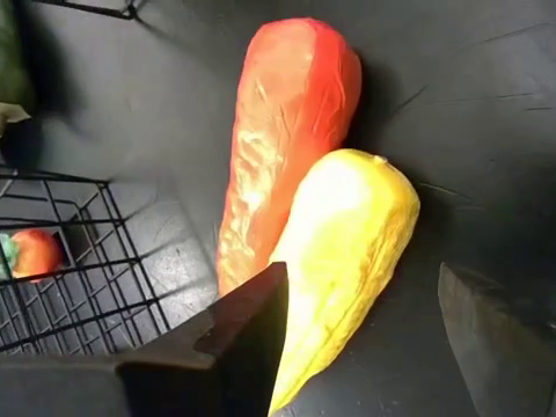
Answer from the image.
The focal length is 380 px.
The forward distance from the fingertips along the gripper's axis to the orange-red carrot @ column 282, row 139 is 2.3 cm.
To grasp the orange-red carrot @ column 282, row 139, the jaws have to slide left.
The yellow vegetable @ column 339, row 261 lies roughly 0.9 cm from the fingertips.
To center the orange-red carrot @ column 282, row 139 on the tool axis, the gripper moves 2.6 cm to the left and 3.6 cm up.
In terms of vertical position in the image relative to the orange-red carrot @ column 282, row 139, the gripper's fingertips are further down.
